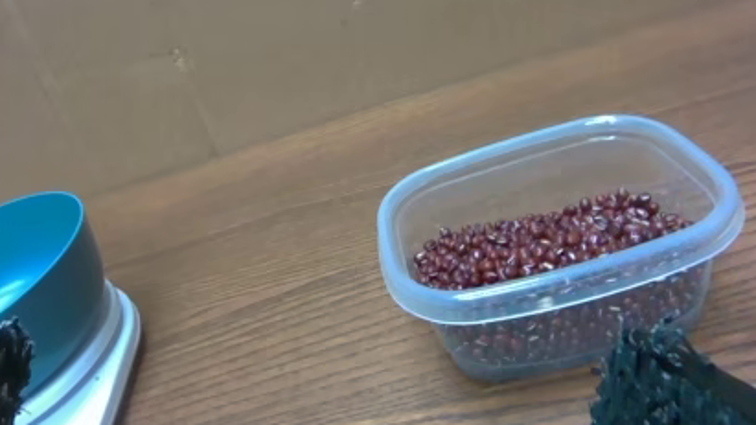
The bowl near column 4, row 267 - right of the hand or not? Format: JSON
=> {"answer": false}
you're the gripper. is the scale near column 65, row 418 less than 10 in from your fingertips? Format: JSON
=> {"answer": false}
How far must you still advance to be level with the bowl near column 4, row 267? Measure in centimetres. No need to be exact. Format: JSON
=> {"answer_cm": 28}
